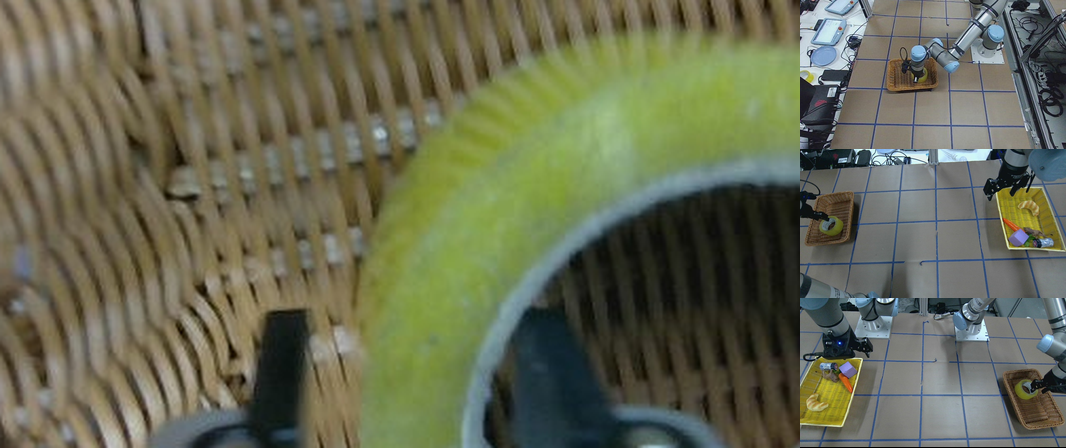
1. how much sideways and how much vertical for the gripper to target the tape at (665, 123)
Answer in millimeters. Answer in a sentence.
The planar move that aligns the end effector with the tape at (665, 123) is 31 mm right and 44 mm up.
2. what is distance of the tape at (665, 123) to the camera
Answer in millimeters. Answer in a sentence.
The distance from the camera to the tape at (665, 123) is 131 mm.
